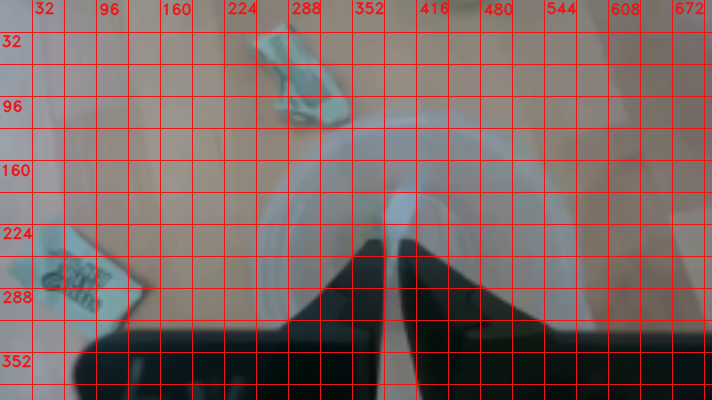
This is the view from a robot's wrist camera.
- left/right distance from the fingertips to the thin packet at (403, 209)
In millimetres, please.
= right: 7
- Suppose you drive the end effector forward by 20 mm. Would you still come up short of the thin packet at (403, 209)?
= Yes.
